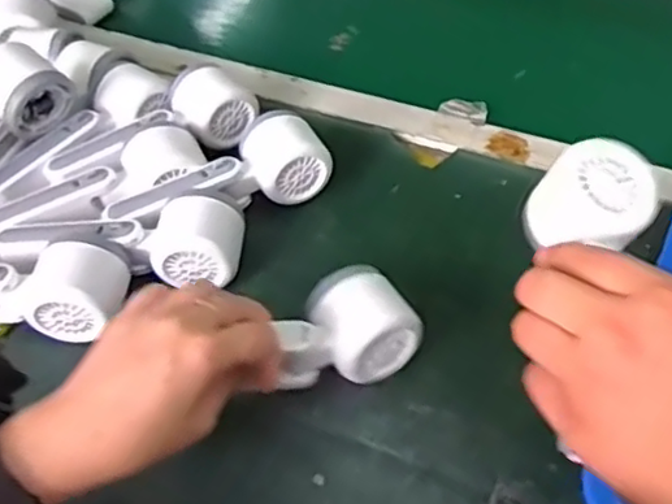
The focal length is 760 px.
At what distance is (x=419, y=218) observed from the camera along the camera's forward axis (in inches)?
23.14

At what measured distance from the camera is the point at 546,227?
0.396m

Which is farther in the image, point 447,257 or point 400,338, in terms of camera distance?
point 447,257

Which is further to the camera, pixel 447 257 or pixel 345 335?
pixel 447 257

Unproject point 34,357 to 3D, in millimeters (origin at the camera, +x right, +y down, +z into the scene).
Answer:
(-199, 71, 537)

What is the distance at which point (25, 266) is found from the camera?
0.535m

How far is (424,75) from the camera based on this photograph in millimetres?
1227

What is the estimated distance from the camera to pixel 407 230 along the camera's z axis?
0.584 metres

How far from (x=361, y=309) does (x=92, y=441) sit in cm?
16.6

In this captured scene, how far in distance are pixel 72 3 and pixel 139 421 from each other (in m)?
0.565

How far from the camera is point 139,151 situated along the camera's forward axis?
59.6 centimetres

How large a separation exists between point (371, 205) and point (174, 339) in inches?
10.05

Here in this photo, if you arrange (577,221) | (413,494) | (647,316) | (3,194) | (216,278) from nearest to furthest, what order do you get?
(647,316)
(577,221)
(413,494)
(216,278)
(3,194)

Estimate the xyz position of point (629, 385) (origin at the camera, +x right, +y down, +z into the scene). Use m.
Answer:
(0.122, 0.055, 0.302)

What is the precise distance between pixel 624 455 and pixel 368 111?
470 millimetres

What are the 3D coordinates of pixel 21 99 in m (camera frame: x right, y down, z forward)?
(-0.230, -0.113, 0.593)

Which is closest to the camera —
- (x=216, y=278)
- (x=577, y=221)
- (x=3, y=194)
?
(x=577, y=221)

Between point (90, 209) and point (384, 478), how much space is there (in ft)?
0.977

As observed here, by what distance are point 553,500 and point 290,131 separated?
0.320m

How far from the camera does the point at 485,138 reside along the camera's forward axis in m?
0.637

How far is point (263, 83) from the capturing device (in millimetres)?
707

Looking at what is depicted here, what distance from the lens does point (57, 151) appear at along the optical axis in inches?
24.18
